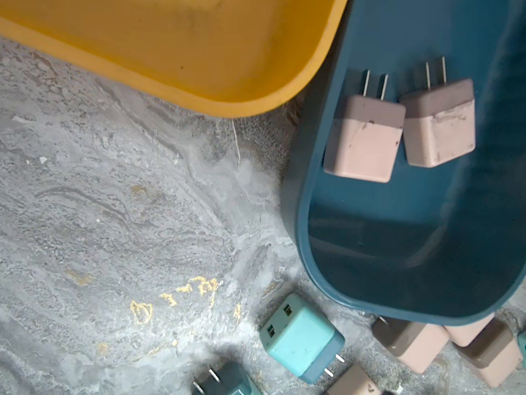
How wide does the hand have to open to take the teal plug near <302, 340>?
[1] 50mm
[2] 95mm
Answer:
1
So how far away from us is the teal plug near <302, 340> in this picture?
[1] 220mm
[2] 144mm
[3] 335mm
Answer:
1
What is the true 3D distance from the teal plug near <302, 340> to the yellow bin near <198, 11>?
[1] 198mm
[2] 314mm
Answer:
1
